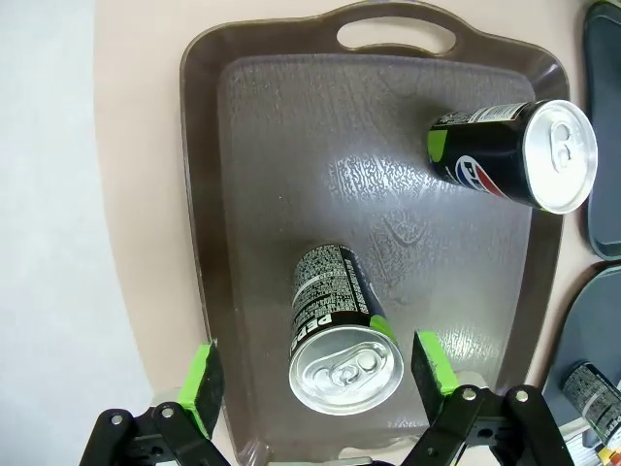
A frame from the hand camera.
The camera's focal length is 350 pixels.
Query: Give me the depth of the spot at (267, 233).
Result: 24.8 centimeters
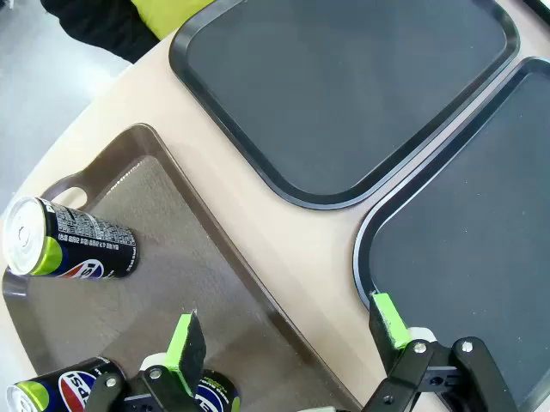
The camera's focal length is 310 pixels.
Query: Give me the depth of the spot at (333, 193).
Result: 24.5 centimeters
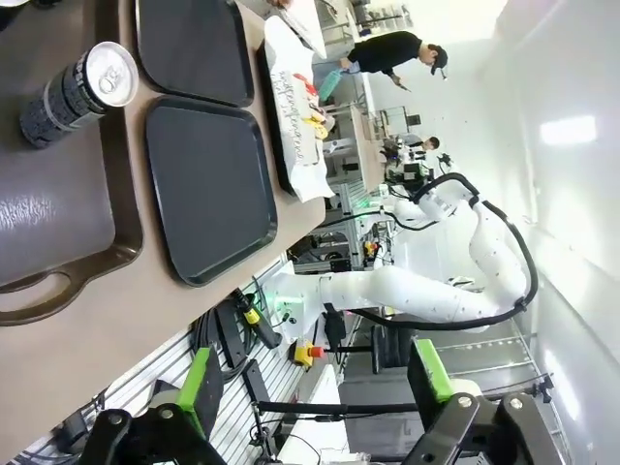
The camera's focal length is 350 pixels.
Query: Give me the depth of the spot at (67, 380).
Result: 24.9 centimeters
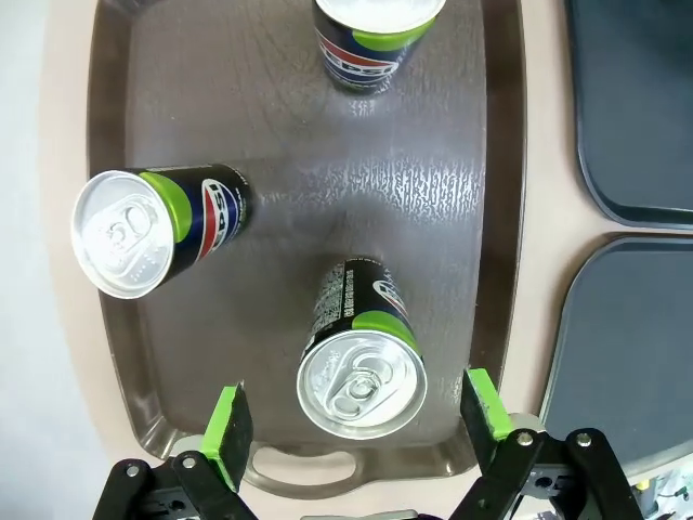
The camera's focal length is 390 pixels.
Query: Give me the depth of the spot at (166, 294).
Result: 26.5 centimeters
